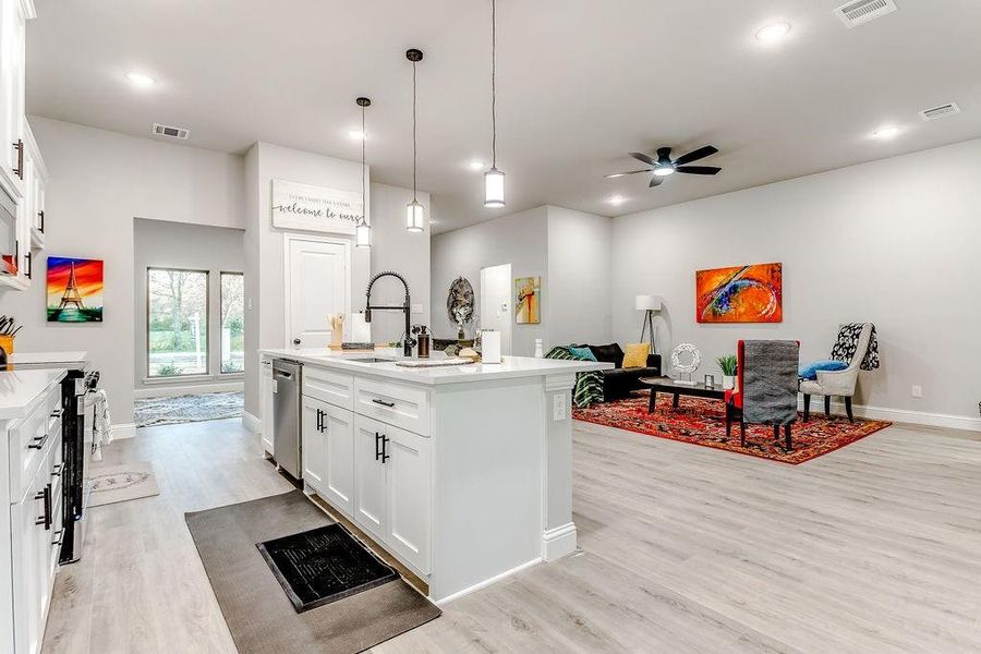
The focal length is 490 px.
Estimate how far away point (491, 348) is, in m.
2.395
